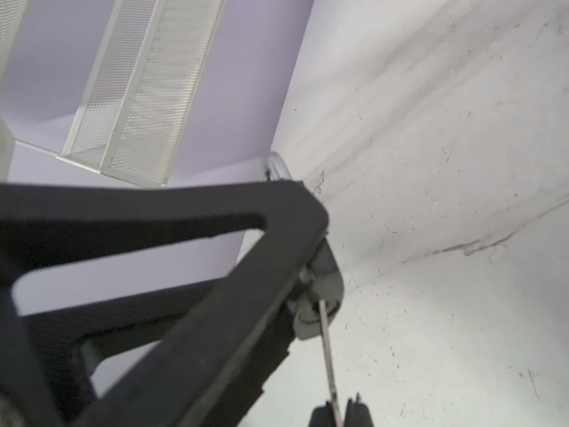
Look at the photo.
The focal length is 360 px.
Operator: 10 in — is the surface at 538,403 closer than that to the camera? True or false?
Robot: true
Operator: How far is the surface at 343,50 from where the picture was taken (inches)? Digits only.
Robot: 16.4
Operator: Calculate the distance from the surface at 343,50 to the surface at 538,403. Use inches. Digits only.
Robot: 14.9
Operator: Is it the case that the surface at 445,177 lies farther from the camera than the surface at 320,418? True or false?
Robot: true
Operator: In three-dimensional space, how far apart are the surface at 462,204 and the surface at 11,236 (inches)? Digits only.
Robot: 8.2
